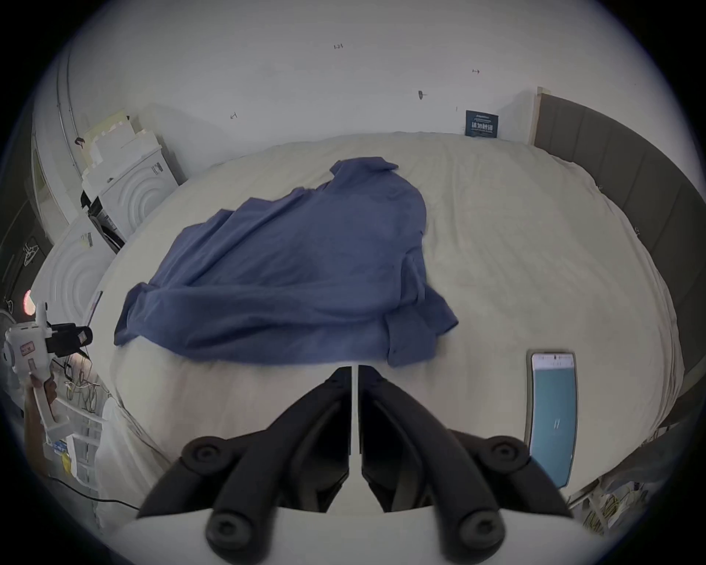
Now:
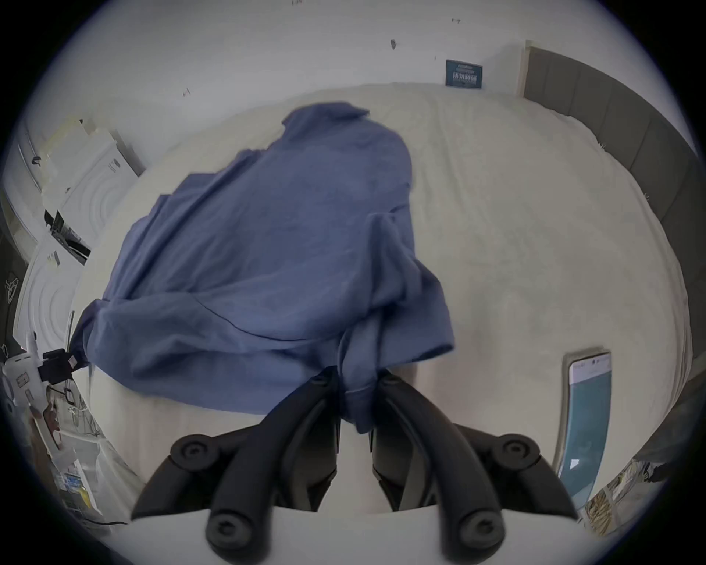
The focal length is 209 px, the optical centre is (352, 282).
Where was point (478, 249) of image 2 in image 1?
[466, 277]
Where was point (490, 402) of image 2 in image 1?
[469, 371]
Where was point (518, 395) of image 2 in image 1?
[490, 370]
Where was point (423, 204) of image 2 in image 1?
[432, 247]
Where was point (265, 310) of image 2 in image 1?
[325, 305]
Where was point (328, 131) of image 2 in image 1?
[367, 182]
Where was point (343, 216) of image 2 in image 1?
[379, 251]
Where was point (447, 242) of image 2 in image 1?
[445, 272]
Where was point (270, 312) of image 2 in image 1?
[329, 306]
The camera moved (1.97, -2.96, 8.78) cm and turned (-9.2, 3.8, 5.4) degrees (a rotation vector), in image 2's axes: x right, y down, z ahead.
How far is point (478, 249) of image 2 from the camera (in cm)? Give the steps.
Same point in image 1: (466, 277)
Lens distortion: too large to triangulate
Depth ≈ 14.7 cm
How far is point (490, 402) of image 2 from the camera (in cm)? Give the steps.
Same point in image 1: (469, 371)
Lens distortion: too large to triangulate
Depth ≈ 10.0 cm
